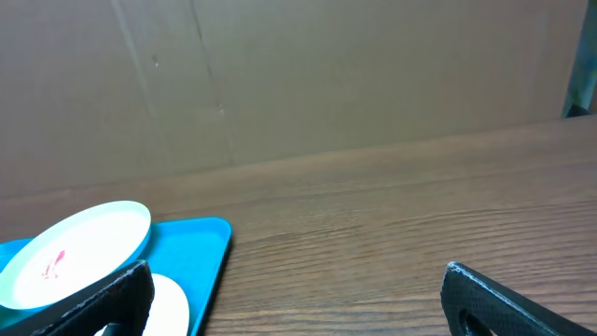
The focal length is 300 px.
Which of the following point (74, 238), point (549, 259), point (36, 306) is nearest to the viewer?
point (549, 259)

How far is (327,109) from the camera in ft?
1.96

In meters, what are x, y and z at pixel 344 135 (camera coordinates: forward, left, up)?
(0.619, -0.100, 0.063)

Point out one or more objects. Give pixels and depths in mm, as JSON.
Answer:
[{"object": "light blue plate", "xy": [80, 252], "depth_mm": 427}, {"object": "turquoise tray", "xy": [203, 254], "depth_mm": 398}]

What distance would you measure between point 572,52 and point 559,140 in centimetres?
16.5

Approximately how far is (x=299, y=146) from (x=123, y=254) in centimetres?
36.7

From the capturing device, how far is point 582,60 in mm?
542

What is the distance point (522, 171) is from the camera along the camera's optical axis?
1.479 ft

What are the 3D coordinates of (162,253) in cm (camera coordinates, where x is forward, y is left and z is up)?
(41.2, 18.2, -11.8)

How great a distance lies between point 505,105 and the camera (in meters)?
0.58

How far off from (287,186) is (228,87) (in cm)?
22.9

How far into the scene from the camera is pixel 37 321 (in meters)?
0.06

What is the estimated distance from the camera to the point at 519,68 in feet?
1.81

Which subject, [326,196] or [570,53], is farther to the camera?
[570,53]

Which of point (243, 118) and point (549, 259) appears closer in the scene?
point (549, 259)

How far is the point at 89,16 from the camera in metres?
0.54

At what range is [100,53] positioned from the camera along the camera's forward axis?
570mm

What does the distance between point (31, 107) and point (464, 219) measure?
81.7 cm
